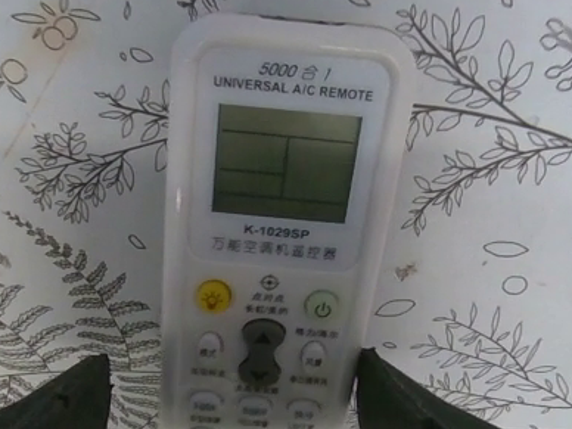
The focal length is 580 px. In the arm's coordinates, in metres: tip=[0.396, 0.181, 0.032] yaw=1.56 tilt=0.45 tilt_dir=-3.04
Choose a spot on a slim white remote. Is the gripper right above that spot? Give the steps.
Slim white remote: pixel (291, 109)
Where the gripper would land: (232, 368)
Error right in the picture ≈ 0.012 m
Error up in the picture ≈ 0.064 m
Picture right, in the arm's axes = (cos(yaw), sin(yaw)) = (cos(1.56), sin(1.56)) = (0.011, 1.000)
Picture up, in the arm's axes = (-sin(yaw), cos(yaw)) = (-1.000, 0.011)
Move = error right × picture right + error up × picture up = 0.012 × (0.011, 1.000) + 0.064 × (-1.000, 0.011) = (-0.064, 0.013) m
Target = tip + move = (0.396, 0.181) + (-0.064, 0.013) = (0.332, 0.194) m
Distance to move = √((-0.064)² + 0.013²) = 0.065 m
Lined up (within 0.02 m)? 0.065 ≥ 0.02, so no
